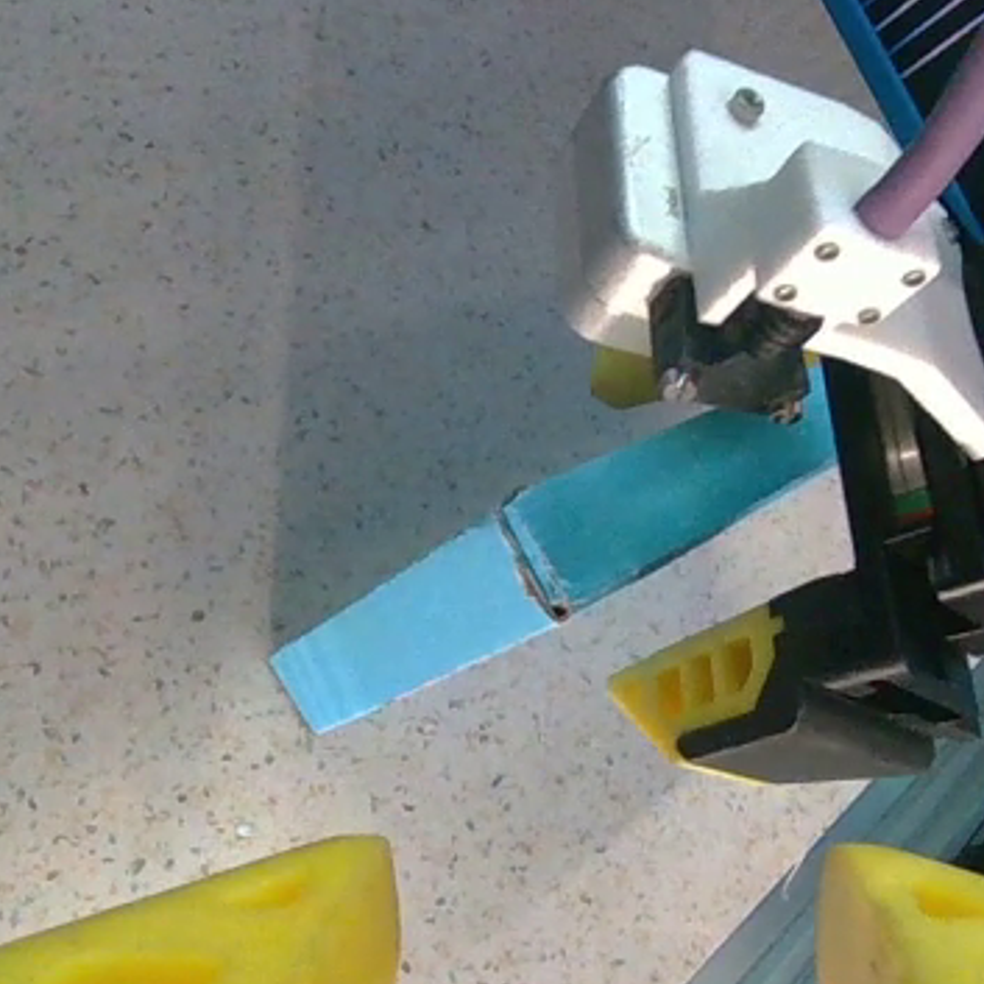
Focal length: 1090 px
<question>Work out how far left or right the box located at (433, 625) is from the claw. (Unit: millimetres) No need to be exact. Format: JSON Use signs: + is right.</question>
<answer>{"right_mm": -42}</answer>
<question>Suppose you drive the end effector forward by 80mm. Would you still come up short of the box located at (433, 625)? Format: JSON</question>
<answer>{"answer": true}</answer>
